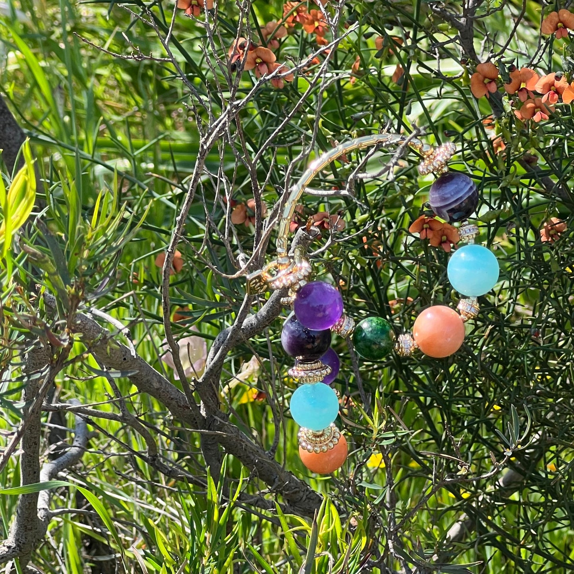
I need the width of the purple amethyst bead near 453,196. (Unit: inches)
0.5 inches
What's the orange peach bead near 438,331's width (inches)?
0.5 inches
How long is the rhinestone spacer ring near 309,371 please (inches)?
0.4 inches
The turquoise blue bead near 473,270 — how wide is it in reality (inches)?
0.5 inches
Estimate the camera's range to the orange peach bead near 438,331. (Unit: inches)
10.6 inches
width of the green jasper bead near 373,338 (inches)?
0.4 inches
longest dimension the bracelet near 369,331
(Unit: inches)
3.3 inches
